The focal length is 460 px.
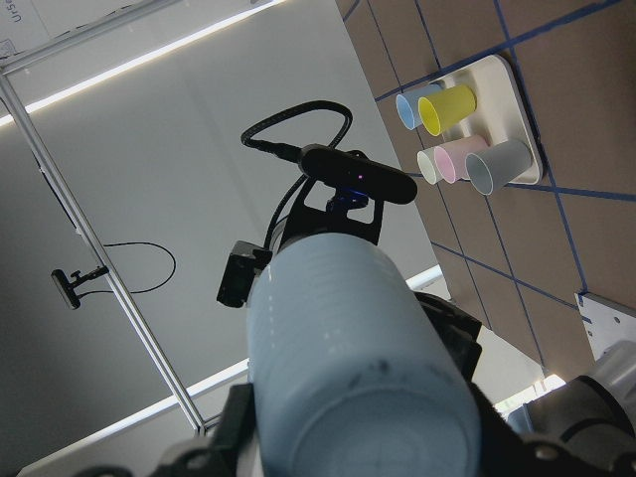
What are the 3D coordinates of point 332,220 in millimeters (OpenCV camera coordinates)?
(9, -14, 346)

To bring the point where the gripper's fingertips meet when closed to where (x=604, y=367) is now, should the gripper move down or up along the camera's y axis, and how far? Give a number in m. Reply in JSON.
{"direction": "down", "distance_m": 0.136}

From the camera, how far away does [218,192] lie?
244.8 centimetres

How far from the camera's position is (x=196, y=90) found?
7.670 ft

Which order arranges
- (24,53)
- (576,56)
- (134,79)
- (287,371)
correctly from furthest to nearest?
(134,79), (24,53), (576,56), (287,371)

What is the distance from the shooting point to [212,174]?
7.959 ft

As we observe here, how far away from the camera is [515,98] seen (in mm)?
719

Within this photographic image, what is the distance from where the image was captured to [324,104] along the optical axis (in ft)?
1.32

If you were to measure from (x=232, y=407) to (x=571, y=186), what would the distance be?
0.70 meters

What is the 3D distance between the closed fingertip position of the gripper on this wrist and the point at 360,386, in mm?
50

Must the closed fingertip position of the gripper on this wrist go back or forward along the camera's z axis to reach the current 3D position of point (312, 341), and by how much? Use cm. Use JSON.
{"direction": "back", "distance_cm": 3.1}

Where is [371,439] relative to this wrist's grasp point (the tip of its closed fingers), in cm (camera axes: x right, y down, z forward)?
(0.1, -0.6, -4.1)

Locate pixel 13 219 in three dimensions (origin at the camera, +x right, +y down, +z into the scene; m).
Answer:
(-1.519, -0.096, 2.281)

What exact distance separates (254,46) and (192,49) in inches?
12.20

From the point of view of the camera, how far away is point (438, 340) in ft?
0.47

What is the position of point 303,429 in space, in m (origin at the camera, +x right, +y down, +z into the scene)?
(-0.004, 0.048, 0.116)

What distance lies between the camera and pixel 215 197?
245.1 centimetres

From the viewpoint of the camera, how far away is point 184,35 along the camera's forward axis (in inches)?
89.40

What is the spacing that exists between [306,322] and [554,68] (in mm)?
626

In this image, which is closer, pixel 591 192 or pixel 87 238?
pixel 591 192

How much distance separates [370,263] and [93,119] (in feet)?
8.19

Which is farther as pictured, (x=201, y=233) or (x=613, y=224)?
(x=201, y=233)

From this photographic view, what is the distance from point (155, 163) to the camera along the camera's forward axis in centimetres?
237.8

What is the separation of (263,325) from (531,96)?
67.2cm

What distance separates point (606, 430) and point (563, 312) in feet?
1.05

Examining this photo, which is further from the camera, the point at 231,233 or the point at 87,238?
the point at 231,233

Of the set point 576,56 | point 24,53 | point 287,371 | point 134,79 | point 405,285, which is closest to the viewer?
point 287,371
